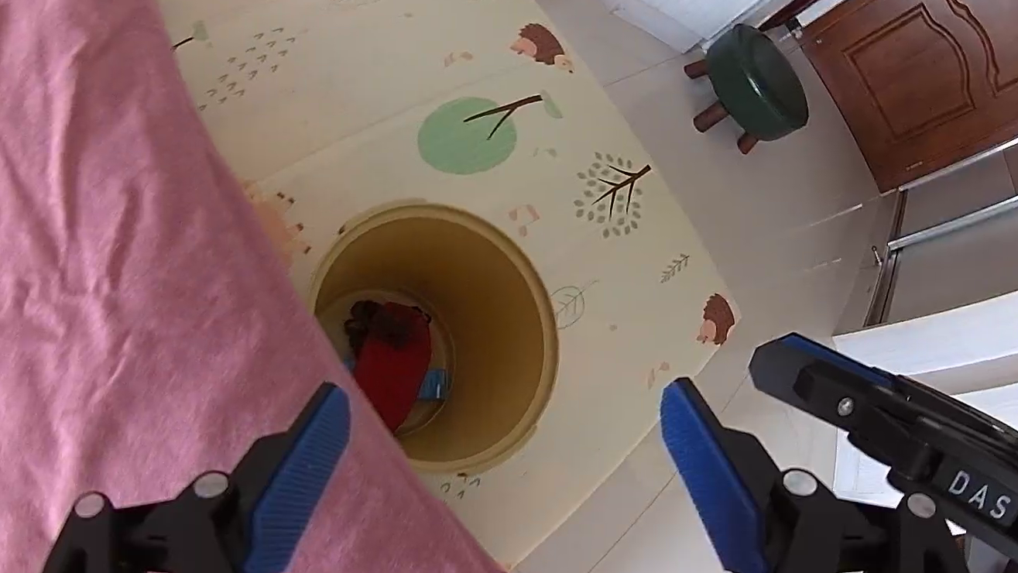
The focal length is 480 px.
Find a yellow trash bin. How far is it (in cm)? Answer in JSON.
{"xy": [496, 286], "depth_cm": 60.3}
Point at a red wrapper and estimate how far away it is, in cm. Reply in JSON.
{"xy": [393, 372], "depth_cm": 65.8}
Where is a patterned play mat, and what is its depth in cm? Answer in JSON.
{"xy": [366, 53], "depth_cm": 83.1}
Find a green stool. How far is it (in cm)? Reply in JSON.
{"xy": [755, 84], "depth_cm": 103.8}
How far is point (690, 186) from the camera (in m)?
1.144
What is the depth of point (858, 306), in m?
1.357
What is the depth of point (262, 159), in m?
0.701
